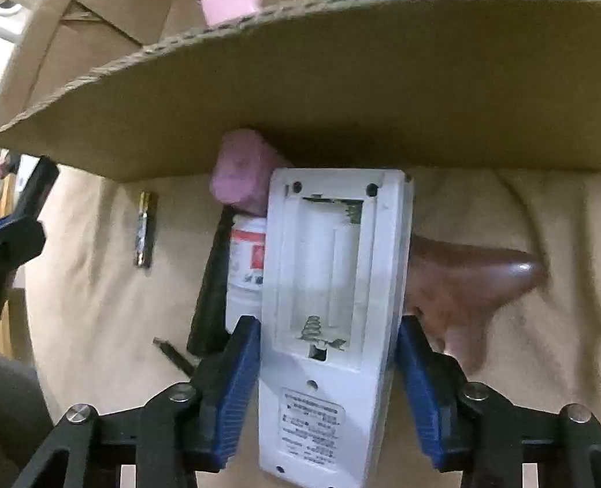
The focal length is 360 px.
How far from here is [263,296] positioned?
0.395ft

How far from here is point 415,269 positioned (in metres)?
0.129

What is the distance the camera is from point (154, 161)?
0.154 meters

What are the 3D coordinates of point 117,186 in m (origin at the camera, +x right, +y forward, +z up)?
(-0.120, 0.208, 0.037)

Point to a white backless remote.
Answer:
(333, 297)

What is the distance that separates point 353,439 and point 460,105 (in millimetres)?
105

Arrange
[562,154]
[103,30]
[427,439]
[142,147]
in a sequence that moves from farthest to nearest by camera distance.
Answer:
[103,30]
[142,147]
[562,154]
[427,439]

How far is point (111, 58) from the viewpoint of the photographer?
0.606 ft

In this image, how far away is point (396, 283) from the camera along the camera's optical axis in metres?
0.100

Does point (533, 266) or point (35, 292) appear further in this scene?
point (35, 292)

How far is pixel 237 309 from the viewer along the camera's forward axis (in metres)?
0.136

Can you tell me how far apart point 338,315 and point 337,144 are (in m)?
0.056

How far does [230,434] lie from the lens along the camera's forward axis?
75 millimetres

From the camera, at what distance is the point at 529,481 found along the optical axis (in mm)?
96

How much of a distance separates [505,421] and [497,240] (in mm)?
75

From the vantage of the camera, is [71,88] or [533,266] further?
[533,266]

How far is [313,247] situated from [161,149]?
75mm

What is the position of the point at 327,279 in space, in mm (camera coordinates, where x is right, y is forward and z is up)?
(8, 112, -11)
